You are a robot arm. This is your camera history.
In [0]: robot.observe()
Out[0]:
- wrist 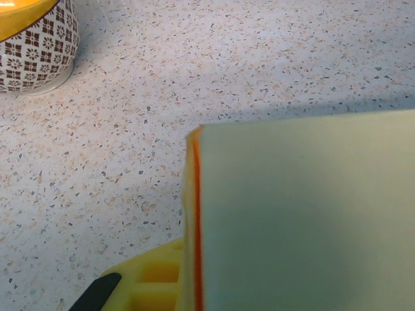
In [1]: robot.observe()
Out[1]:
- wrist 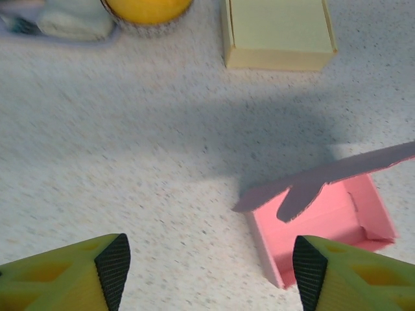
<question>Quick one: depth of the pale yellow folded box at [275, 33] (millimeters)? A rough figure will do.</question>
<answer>339 mm</answer>
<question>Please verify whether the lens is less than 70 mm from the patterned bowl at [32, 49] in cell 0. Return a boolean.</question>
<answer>false</answer>
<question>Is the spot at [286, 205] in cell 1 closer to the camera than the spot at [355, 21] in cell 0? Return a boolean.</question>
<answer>true</answer>
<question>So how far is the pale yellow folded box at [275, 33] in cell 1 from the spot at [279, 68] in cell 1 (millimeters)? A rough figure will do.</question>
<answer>50 mm</answer>
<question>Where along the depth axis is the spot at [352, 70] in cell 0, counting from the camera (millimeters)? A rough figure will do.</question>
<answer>183 mm</answer>
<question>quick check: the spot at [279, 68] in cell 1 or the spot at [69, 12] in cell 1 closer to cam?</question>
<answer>the spot at [69, 12] in cell 1</answer>
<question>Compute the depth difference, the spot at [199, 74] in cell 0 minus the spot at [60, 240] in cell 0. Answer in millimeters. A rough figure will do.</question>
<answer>51 mm</answer>
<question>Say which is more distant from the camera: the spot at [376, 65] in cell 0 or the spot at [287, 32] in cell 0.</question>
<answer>the spot at [287, 32] in cell 0</answer>
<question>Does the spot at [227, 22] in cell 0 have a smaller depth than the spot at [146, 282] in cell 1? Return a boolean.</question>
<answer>true</answer>
